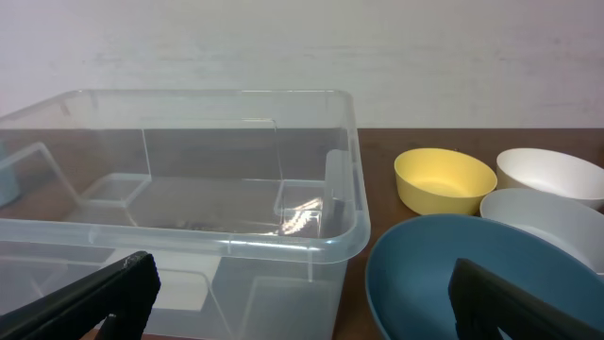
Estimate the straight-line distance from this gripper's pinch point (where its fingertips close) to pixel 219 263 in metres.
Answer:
0.113

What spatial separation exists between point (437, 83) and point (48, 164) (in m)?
0.590

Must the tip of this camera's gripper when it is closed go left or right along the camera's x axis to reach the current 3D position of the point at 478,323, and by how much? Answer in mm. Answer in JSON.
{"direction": "right", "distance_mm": 48}

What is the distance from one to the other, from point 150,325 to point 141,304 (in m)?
0.203

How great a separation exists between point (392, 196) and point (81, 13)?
0.608 meters

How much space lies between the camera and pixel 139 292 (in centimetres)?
8.6

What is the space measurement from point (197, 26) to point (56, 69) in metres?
0.312

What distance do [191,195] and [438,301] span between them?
0.320 m

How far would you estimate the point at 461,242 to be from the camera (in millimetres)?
291

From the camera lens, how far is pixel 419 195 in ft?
1.196

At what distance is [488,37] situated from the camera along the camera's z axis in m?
0.498

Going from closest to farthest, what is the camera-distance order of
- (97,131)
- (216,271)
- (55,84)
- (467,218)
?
1. (216,271)
2. (467,218)
3. (97,131)
4. (55,84)

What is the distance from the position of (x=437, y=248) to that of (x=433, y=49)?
365 millimetres

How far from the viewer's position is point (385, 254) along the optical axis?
27.6cm

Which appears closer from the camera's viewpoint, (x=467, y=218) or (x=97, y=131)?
(x=467, y=218)

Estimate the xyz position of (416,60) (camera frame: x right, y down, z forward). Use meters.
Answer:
(0.202, -0.186, 0.525)

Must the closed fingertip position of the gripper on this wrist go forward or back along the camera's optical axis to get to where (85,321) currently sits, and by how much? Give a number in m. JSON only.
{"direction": "back", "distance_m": 0.029}

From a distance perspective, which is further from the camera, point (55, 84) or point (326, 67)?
point (55, 84)

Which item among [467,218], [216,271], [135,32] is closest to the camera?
[216,271]

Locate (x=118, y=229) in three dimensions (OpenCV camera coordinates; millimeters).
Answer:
(-111, 37, 186)

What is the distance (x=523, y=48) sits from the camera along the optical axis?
0.508 metres

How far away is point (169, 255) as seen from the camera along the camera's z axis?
19.2 cm

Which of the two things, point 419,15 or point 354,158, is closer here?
point 354,158

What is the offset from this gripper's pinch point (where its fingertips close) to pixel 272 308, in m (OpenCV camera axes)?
(-0.019, 0.064, 0.121)

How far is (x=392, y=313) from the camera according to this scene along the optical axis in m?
0.264

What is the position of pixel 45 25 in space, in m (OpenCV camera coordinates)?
(-0.460, -0.261, 0.551)

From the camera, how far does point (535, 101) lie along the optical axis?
1.813ft
